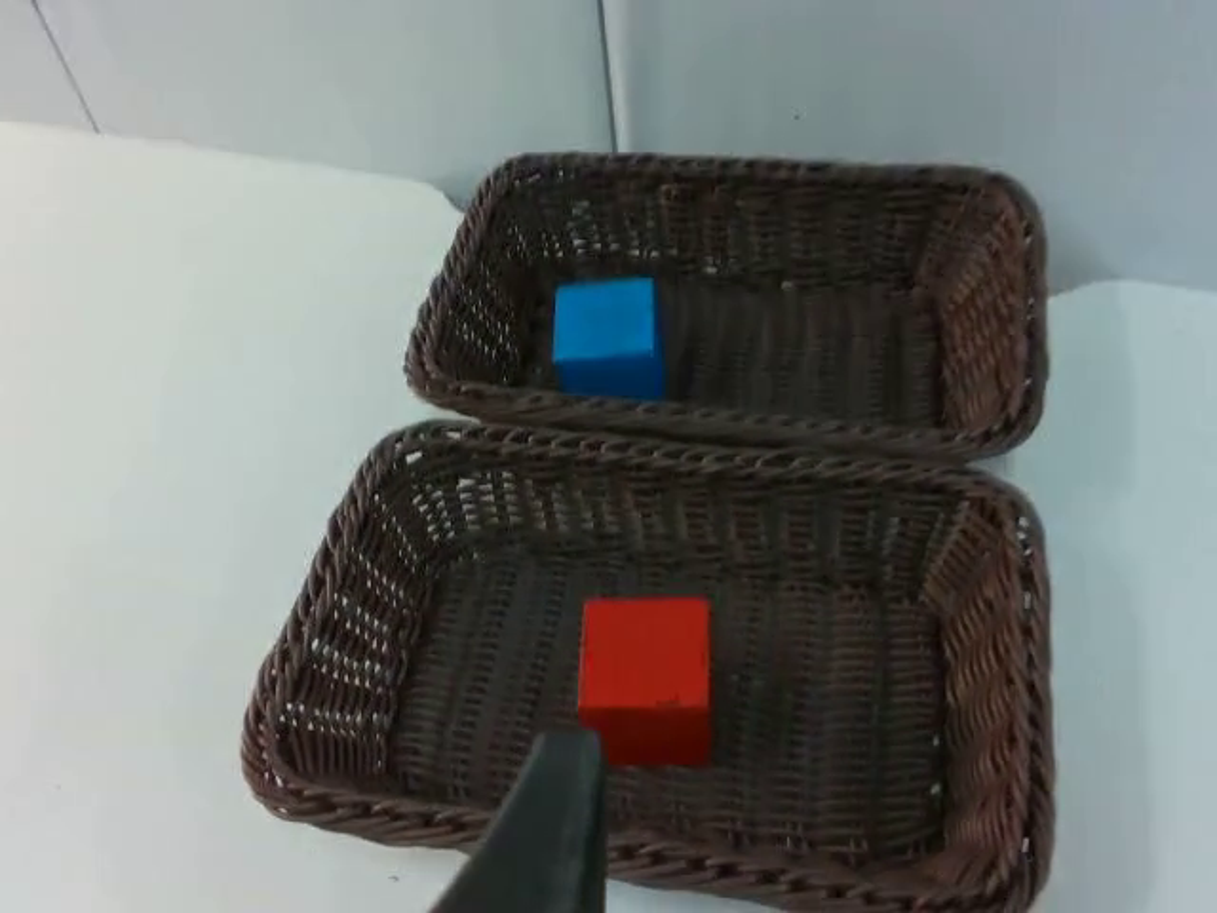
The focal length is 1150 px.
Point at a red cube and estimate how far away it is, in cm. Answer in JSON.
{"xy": [643, 660], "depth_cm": 44.3}
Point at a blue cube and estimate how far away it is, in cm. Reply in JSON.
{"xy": [605, 322], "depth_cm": 56.0}
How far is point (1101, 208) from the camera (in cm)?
61.3
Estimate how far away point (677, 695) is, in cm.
43.3
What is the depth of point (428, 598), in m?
0.531
